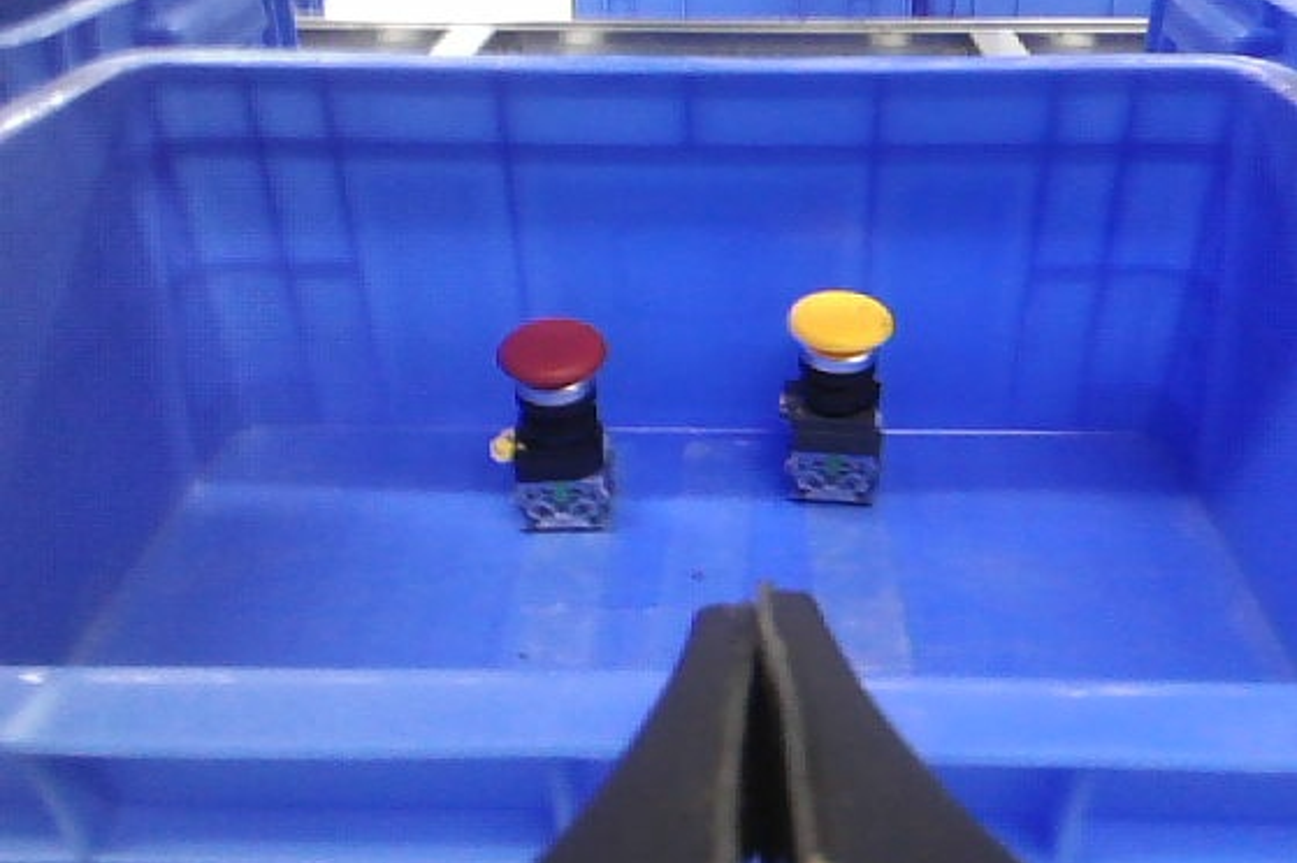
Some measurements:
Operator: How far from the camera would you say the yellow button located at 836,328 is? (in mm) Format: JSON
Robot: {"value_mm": 401}
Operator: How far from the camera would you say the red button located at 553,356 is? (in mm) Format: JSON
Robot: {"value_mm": 391}
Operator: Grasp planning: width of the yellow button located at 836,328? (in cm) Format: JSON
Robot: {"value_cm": 3.7}
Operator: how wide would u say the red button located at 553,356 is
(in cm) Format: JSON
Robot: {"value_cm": 3.7}
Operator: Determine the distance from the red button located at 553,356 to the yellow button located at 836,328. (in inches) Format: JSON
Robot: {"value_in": 3.9}
